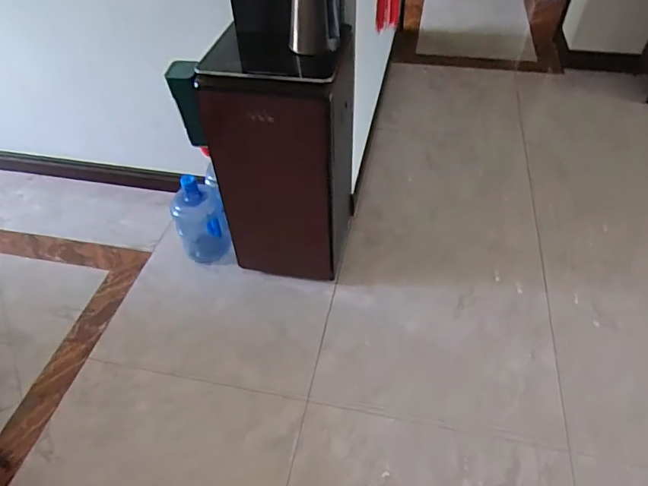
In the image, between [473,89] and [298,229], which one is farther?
[473,89]

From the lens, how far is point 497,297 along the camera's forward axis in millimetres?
1714

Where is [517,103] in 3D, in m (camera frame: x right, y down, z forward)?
(1.108, -0.799, 2.641)

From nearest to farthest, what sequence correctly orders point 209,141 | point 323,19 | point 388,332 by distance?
point 323,19 → point 209,141 → point 388,332

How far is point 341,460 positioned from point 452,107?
1.990 metres

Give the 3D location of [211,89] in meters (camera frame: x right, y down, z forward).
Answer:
(-0.315, -0.433, 1.296)

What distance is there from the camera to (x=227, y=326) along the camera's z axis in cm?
166.6

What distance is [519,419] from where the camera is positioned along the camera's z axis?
139.2 cm

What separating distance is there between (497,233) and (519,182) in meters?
0.358

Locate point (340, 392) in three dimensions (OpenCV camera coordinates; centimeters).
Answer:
(5.1, 47.0, 145.1)

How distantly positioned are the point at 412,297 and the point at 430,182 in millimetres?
686

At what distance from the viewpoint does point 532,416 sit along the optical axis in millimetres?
1402

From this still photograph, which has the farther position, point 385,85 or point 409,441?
point 385,85

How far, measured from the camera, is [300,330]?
162.0 cm

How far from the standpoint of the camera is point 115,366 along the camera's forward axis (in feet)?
5.183

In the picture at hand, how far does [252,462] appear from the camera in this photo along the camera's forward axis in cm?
143.0

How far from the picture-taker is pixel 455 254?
187.5 centimetres

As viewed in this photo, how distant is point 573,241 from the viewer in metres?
1.903

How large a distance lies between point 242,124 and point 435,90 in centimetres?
172.0

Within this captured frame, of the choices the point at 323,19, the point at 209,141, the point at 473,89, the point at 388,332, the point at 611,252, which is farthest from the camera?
the point at 473,89

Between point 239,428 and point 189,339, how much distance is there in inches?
14.29

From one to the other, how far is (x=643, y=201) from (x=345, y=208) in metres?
1.256

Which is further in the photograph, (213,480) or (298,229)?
(298,229)
